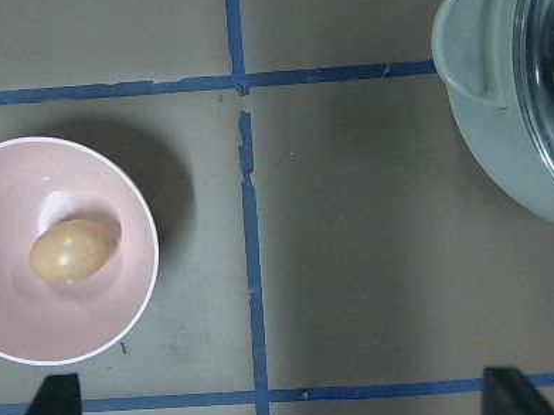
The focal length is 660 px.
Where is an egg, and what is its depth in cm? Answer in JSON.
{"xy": [72, 249], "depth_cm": 44.9}
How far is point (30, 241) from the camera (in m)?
0.482
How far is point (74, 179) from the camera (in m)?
0.472
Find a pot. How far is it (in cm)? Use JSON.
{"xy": [510, 34], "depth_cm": 33.6}
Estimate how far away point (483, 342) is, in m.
0.485
